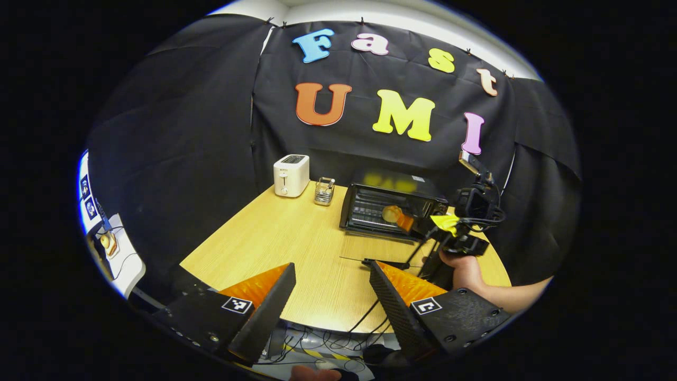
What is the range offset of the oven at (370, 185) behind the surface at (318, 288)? 13.5 centimeters.
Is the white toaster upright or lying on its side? Standing upright
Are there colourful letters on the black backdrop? Yes, there are.
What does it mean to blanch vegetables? Boil briefly, then cool quickly
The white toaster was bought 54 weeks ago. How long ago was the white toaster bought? The white toaster was bought 54 weeks ago.
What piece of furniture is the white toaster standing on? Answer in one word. Table
